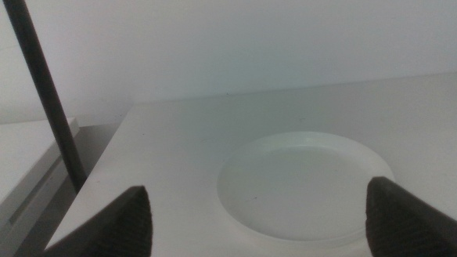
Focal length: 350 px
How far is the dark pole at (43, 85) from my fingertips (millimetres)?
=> 382 millimetres
